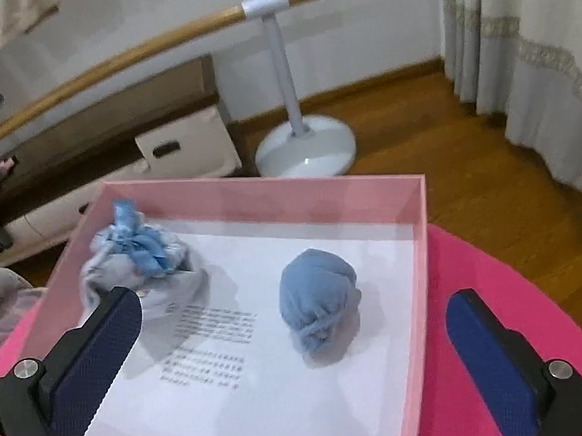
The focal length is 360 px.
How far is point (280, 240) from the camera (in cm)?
28.7
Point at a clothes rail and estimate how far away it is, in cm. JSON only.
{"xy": [260, 6], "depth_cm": 92.4}
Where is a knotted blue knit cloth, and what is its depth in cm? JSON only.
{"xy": [319, 293], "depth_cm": 21.0}
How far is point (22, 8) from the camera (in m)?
0.720
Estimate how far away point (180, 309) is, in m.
0.262
